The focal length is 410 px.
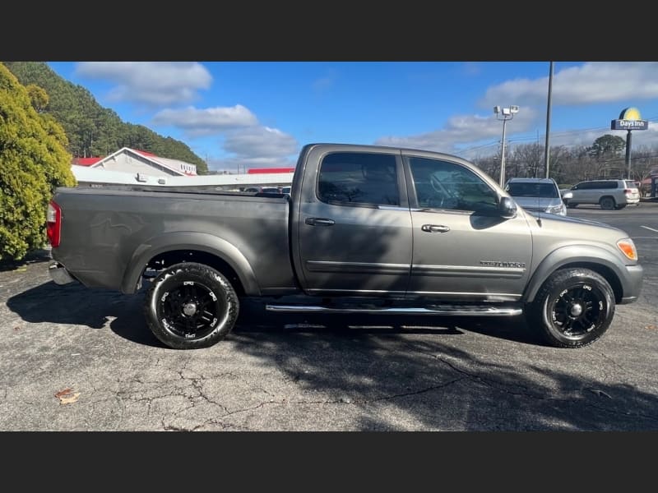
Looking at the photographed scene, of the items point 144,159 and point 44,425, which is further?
point 144,159

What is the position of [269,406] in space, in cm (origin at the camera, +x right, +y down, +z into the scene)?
(-44, 117, 304)

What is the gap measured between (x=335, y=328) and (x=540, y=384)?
2.08 metres

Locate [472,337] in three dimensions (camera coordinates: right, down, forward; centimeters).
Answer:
(157, 99, 454)

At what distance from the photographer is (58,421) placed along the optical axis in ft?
9.23

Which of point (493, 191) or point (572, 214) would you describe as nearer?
point (493, 191)

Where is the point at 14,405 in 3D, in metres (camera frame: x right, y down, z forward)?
(-2.27, 1.15, 3.00)

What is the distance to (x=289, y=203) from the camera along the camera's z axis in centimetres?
404

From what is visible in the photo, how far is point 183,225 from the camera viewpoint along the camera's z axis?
153 inches

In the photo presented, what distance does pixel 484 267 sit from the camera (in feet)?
13.4

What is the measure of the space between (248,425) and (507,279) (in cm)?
282

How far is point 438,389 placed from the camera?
11.0 feet

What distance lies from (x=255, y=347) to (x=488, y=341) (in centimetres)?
246

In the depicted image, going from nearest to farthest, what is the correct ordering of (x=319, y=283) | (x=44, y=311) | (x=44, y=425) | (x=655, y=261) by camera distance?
(x=44, y=425) → (x=319, y=283) → (x=44, y=311) → (x=655, y=261)

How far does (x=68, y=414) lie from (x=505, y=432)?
3.01m

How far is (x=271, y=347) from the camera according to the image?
4.11 meters

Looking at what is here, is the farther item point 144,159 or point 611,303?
point 144,159

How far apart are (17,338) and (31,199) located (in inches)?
128

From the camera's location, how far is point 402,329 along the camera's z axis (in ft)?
15.3

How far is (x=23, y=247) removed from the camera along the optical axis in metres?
6.68

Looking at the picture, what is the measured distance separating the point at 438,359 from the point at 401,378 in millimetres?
576

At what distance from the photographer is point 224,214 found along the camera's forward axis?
3898 millimetres

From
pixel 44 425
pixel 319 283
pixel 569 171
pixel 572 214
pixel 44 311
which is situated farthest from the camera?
pixel 569 171
